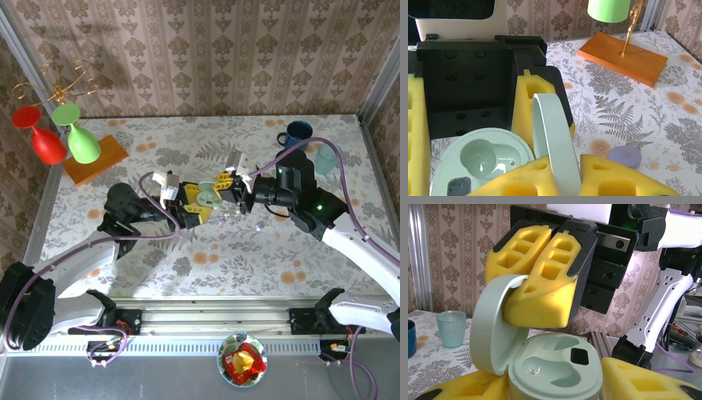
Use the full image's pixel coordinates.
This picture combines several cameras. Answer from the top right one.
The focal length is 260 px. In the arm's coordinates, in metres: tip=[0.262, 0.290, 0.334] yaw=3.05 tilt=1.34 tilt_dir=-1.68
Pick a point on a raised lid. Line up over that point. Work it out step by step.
Raised lid: pixel (555, 136)
Spot straight below the gripper: (569, 167)
Gap right in the picture ≈ -0.006 m
Gap up in the picture ≈ 0.001 m
Picture right, in the arm's axes = (cos(yaw), sin(yaw)) = (cos(3.05), sin(3.05)) = (-0.996, 0.091)
Picture up, in the arm's axes = (-sin(yaw), cos(yaw)) = (-0.091, -0.996)
Move = gap right × picture right + gap up × picture up = -0.006 × (-0.996, 0.091) + 0.001 × (-0.091, -0.996) = (0.006, -0.002) m
Target = tip + move = (0.262, 0.290) + (0.006, -0.002) = (0.268, 0.288) m
Distance to move = √(0.006² + (-0.002)²) = 0.006 m
Lined up before moving (within 0.02 m)? 0.006 < 0.02, so yes
